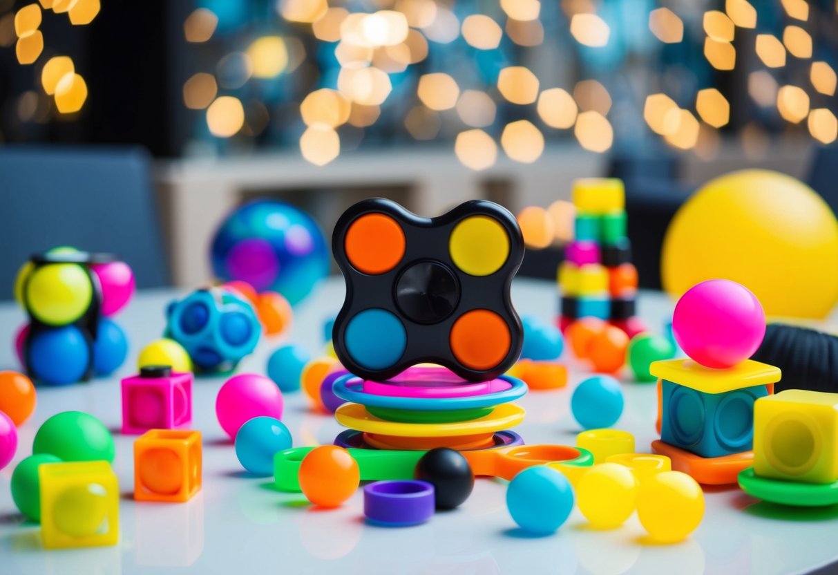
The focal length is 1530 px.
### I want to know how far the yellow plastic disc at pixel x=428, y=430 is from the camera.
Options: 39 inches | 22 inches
22 inches

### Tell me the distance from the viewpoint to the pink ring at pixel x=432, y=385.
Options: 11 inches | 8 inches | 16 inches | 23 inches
23 inches

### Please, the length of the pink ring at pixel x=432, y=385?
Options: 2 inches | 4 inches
2 inches

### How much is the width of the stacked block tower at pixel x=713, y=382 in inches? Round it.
2 inches

